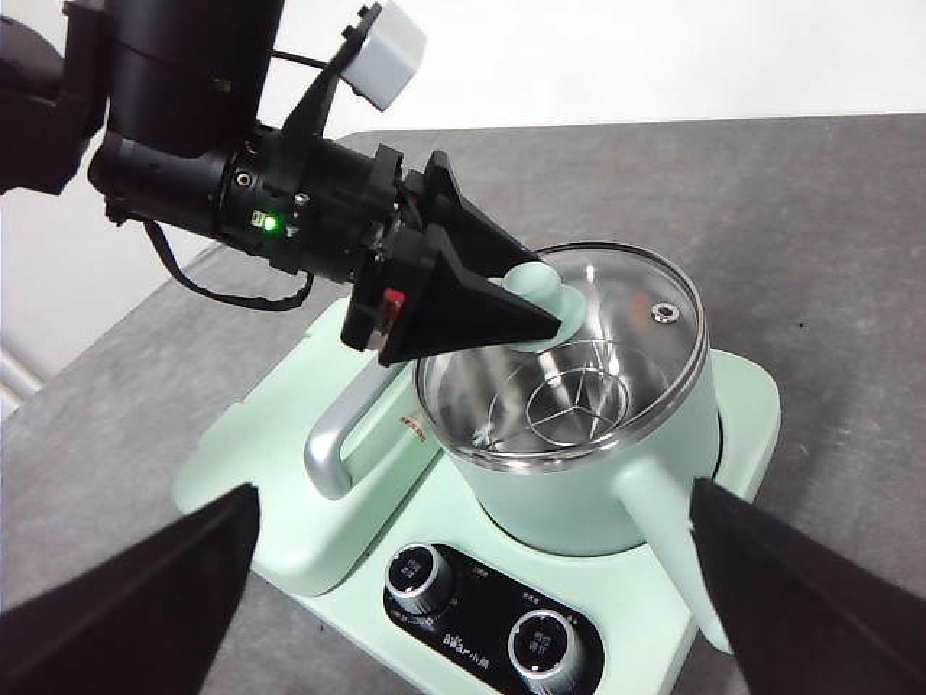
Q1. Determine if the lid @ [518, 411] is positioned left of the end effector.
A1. nope

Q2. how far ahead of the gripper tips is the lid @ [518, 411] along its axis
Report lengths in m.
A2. 0.222

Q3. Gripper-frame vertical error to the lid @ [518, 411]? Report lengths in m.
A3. down 0.095

